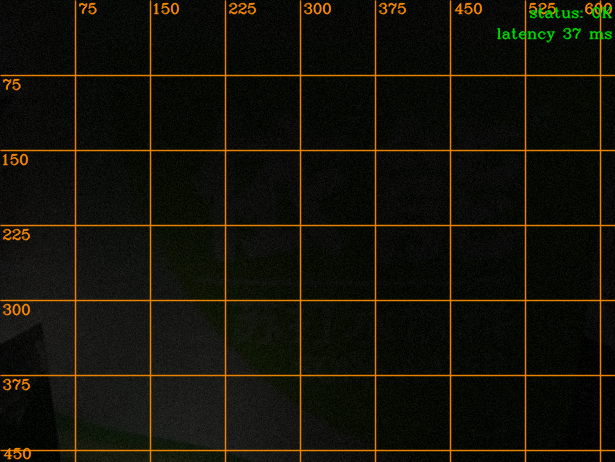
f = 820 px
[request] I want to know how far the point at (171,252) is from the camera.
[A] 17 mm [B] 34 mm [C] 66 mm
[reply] C
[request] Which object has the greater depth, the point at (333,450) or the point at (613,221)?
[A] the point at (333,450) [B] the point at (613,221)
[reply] B
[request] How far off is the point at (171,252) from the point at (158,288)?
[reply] 3 mm
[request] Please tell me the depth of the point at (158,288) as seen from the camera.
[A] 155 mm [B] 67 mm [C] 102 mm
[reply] B
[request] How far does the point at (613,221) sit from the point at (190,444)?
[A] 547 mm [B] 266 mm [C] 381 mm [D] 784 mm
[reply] A
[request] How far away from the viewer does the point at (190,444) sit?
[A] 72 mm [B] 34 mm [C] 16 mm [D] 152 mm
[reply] A
